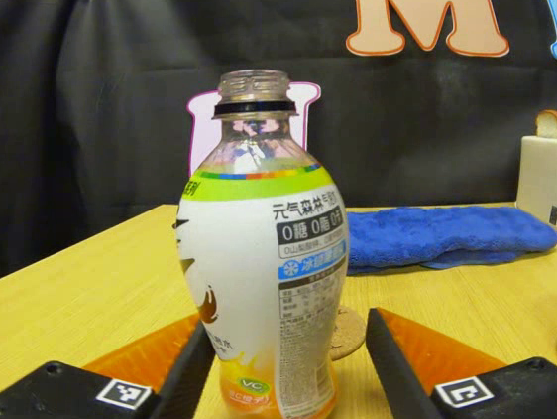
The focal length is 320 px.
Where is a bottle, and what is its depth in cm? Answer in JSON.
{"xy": [260, 221], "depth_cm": 8.8}
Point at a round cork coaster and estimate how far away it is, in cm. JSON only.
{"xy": [348, 329], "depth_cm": 21.8}
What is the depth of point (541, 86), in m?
0.51
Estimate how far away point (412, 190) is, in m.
0.61
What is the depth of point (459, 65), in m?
0.53
